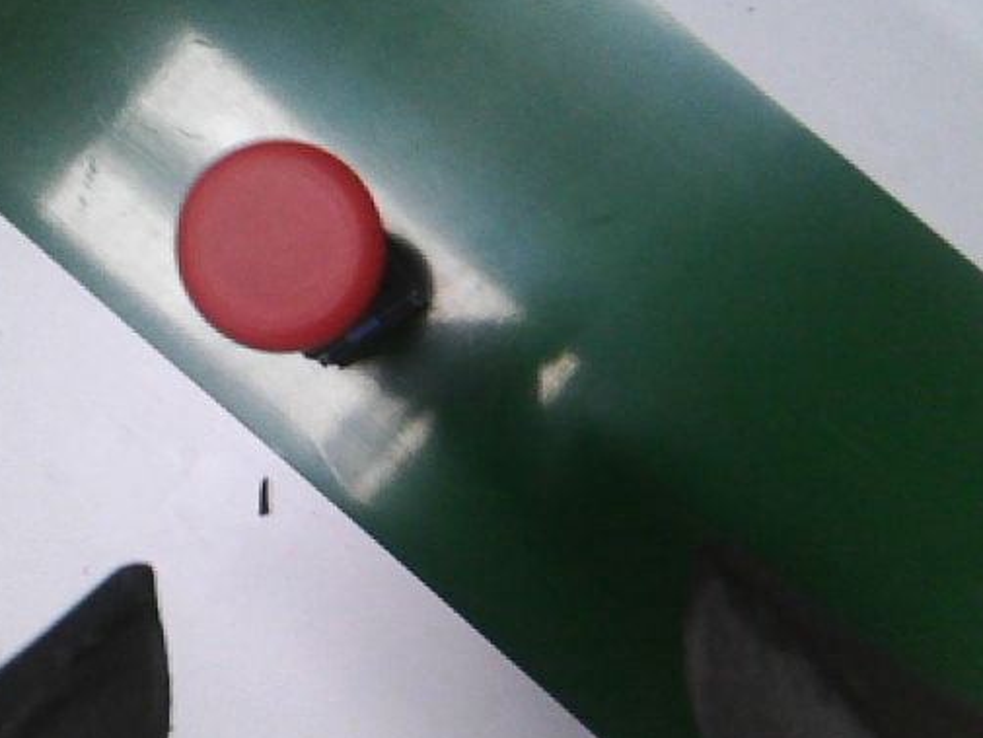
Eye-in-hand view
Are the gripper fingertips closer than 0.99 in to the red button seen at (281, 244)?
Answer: no
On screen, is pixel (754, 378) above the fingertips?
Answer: yes
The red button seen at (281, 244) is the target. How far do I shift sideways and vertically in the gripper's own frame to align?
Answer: 0.9 in left, then 1.5 in up
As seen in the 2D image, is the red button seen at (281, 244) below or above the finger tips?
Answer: above
